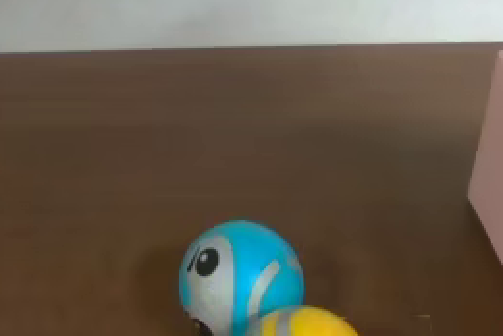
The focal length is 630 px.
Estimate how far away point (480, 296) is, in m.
0.33
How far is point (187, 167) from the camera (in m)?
0.45
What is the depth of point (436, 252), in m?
0.36
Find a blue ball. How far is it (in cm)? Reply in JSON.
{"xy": [241, 275], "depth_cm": 27.6}
